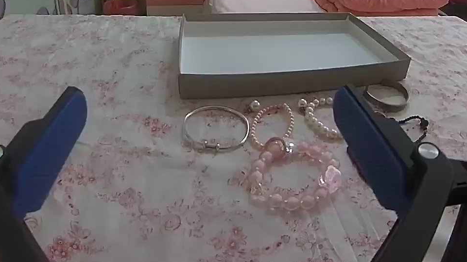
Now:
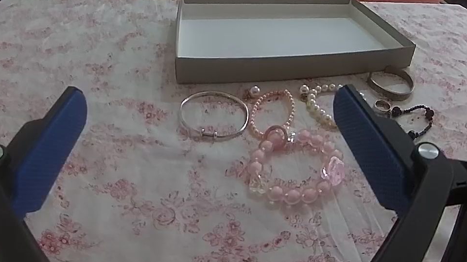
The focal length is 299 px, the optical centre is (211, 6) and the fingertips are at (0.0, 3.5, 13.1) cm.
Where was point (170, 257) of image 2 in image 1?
[176, 261]
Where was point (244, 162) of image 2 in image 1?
[245, 172]
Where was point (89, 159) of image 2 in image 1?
[97, 170]
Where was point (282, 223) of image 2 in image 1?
[282, 228]
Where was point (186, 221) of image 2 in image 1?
[191, 227]
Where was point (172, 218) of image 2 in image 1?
[177, 224]
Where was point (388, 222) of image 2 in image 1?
[384, 226]
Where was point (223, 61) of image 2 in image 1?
[224, 78]
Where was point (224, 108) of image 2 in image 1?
[225, 122]
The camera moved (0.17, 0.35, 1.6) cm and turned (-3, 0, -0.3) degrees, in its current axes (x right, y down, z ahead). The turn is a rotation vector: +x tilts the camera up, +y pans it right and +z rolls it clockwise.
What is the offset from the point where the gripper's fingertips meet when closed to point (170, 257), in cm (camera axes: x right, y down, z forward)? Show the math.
Match in image 1: (176, 261)
Lens distortion: too large to triangulate
Estimated depth: about 14.1 cm
Right of the camera: about -2.6 cm
Down from the camera: about 16.3 cm
From the fingertips = (right, down, depth) - fingertips = (-2.6, 16.3, 14.1) - (0.0, 3.5, 13.1) = (-2.6, 12.8, 1.0) cm
If I closed now, would that point be between the fingertips? no
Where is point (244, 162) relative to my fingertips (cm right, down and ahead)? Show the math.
Match in image 1: (245, 172)
Lens distortion: too large to triangulate
Estimated depth: about 22.6 cm
Right of the camera: about 2.8 cm
Down from the camera: about 13.1 cm
From the fingertips = (right, down, depth) - fingertips = (2.8, 13.1, 22.6) - (0.0, 3.5, 13.1) = (2.8, 9.6, 9.5) cm
If I closed now, would that point be between the fingertips? no
